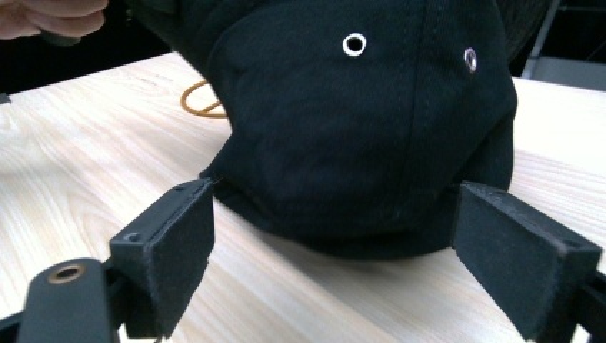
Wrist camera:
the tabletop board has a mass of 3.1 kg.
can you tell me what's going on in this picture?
a black cap with metal eyelets is held just over a light wood-grain tabletop, between two dark gripper fingers. part of a person's hand shows at the top left, and a thin orange-brown loop lies on the table behind the cap.
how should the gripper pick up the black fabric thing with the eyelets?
pinch the fabric gently
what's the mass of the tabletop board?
the tabletop board has a mass of 3.1 kg.
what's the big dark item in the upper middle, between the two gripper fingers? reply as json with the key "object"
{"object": "black cap"}
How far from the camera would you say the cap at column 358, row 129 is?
Roughly 121mm.
